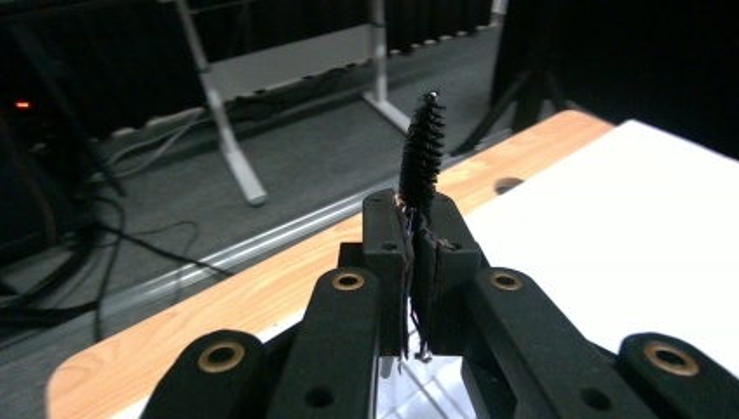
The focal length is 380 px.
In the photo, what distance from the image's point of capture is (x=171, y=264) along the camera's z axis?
4.029 feet

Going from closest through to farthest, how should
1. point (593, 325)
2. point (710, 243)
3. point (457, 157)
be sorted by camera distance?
point (593, 325) → point (710, 243) → point (457, 157)

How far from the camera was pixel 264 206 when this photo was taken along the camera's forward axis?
1401mm

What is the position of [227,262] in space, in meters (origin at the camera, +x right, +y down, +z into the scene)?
(-0.454, 0.174, 1.219)

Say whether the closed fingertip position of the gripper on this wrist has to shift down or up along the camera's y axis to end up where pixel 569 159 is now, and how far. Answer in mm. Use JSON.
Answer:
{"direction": "up", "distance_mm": 74}

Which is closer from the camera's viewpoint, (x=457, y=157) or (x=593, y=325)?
(x=593, y=325)

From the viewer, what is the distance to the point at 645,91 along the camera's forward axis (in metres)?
1.11

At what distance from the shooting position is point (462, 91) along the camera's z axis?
1959 millimetres

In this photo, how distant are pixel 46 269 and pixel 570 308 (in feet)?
4.97

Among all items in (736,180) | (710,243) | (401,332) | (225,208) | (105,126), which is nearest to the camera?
(401,332)

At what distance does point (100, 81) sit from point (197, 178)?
661 millimetres

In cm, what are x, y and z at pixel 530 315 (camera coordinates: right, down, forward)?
(2.7, 1.8, 6.3)

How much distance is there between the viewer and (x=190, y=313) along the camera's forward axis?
1.287 feet

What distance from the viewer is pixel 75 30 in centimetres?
150.1

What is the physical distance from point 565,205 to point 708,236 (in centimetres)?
14.4

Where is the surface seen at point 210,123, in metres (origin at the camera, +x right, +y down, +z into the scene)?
(-0.781, -0.425, 1.863)

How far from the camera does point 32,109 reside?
1.17 meters

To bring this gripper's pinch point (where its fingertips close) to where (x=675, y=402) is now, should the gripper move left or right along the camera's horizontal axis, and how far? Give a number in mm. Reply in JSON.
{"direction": "right", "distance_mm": 29}

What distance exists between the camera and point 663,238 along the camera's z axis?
40.7 centimetres

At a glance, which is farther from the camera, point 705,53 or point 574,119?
point 705,53

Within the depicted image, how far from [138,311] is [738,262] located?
1.30 metres

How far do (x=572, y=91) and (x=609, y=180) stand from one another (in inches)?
41.74

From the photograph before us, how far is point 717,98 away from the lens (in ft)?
3.10

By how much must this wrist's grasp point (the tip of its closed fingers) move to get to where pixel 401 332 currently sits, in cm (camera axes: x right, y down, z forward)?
(-0.3, 2.0, -3.0)

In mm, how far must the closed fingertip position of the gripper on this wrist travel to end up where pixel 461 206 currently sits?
389

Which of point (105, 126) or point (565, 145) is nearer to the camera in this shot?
point (565, 145)

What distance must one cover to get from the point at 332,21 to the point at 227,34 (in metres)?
0.53
